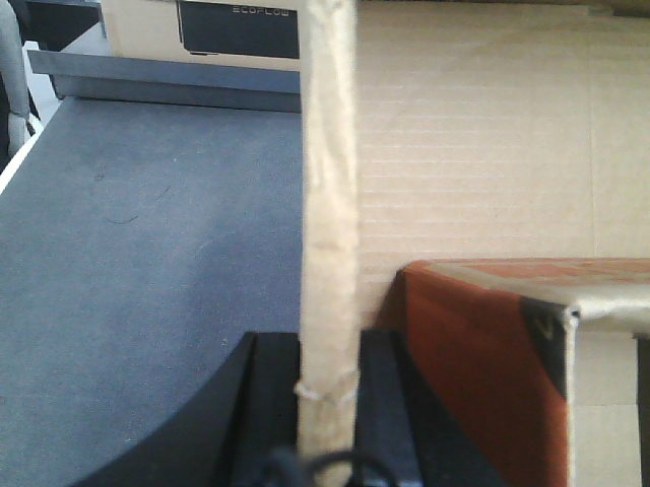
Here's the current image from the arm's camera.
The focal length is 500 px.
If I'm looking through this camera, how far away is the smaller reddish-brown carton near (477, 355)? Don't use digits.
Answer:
Fourteen centimetres
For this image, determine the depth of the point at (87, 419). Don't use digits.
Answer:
Forty-seven centimetres
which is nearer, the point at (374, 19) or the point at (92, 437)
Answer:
The point at (374, 19)
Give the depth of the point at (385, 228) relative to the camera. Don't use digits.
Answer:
Twenty-five centimetres
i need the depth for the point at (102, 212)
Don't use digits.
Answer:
Sixty-seven centimetres
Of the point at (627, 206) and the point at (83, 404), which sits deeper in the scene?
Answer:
The point at (83, 404)
